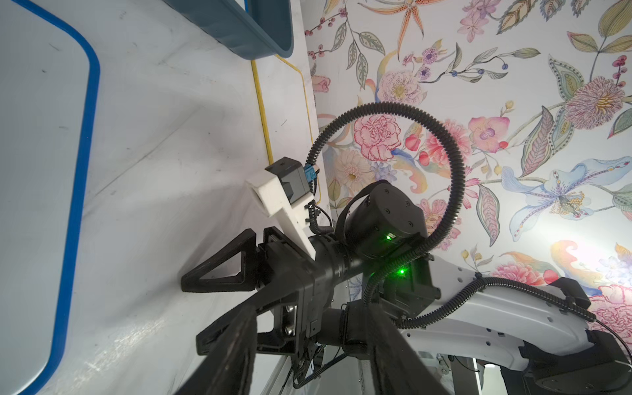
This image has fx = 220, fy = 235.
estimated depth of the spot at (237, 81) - 30.6 centimeters
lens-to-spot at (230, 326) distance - 8.1 centimeters
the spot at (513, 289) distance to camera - 27.9 centimeters
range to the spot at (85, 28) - 15.5 centimeters
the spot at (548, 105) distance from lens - 51.7 centimeters
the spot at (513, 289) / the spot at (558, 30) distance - 57.9 centimeters
